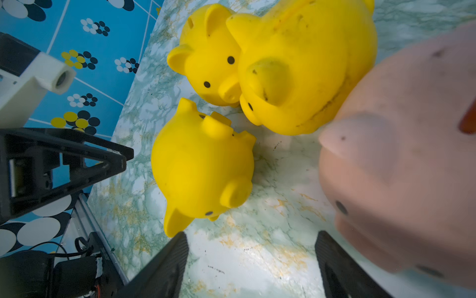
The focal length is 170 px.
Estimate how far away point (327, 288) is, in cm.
8.2
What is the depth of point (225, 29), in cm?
16.8
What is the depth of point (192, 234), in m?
0.236
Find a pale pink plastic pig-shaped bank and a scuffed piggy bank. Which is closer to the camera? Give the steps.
Pale pink plastic pig-shaped bank: pixel (397, 164), depth ≈ 6.3 cm
Scuffed piggy bank: pixel (202, 162), depth ≈ 13.8 cm
Compare the depths: 6.3 < 13.8
Answer: pale pink plastic pig-shaped bank
